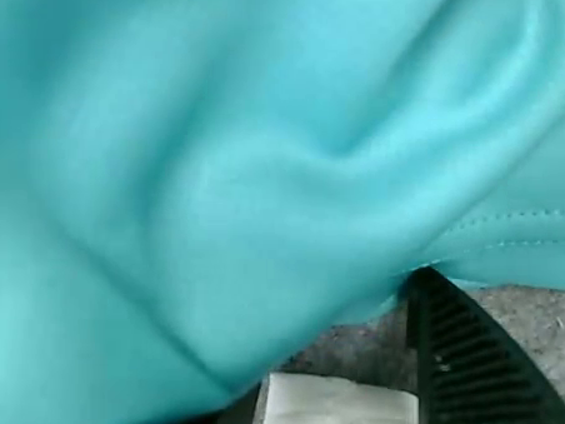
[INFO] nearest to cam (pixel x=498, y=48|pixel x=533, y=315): Pixel x=498, y=48.
